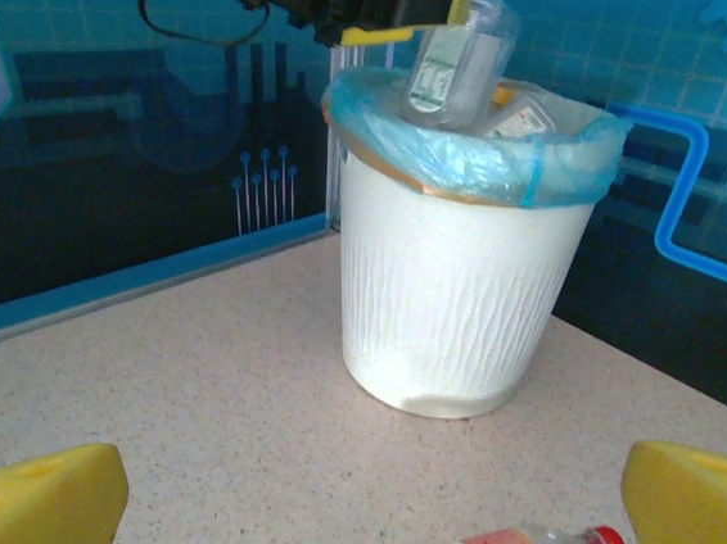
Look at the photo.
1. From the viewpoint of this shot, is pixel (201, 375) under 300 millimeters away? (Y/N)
N.
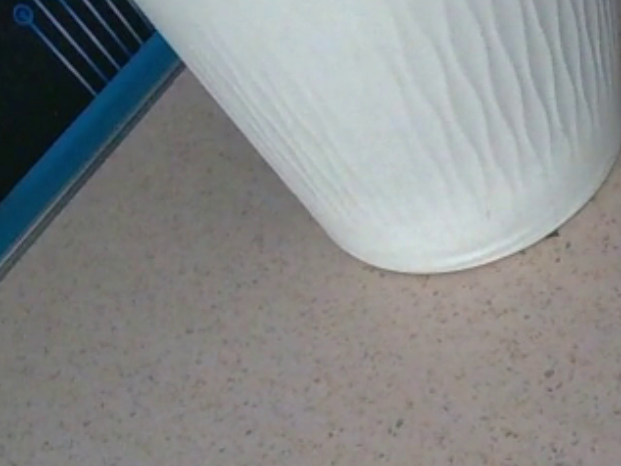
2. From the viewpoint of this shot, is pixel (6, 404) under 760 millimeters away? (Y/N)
Y.
